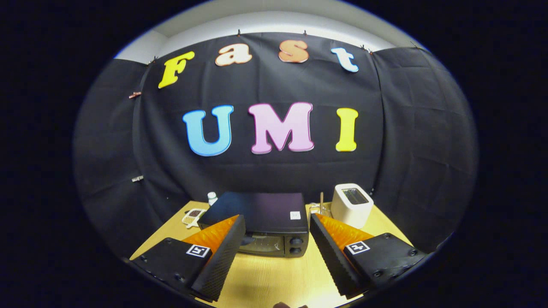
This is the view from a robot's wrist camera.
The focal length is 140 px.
Quick one: depth of the toaster oven at (261,216) (inches)? Just the number.
14.9
If you stretched a string from the small white sticker at (294,215) straight to the toaster oven at (261,216), how long would it be (inches)? Just the number.
3.8
What distance separates the small white sticker at (294,215) from the camera (inches)? Just the number.
14.8
Which is nearest the camera out of the spot at (386,176) and the spot at (269,255)?
spot at (269,255)
